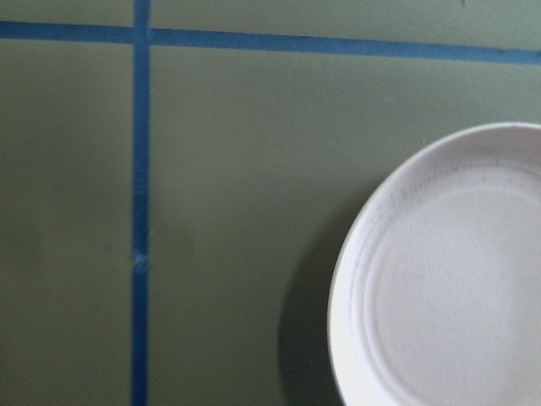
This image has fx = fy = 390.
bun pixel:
Not in view.
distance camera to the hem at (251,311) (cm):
Not in view.
